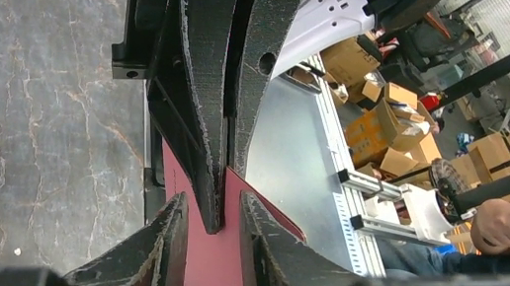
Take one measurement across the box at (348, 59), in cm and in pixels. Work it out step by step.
Physical size ≈ 28.7 cm
Edges: (333, 76), (361, 47)
Size in the image = √((361 − 333)² + (76 − 47)²) = 40 px
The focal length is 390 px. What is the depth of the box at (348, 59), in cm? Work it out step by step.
Distance = focal length × physical size / size in the image = 390 × 28.7 / 40 = 279.8 cm
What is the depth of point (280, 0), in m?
0.146
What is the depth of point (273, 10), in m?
0.148
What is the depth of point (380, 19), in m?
0.437
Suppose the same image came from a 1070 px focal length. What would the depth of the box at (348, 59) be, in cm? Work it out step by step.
Distance = focal length × physical size / size in the image = 1070 × 28.7 / 40 = 767.7 cm
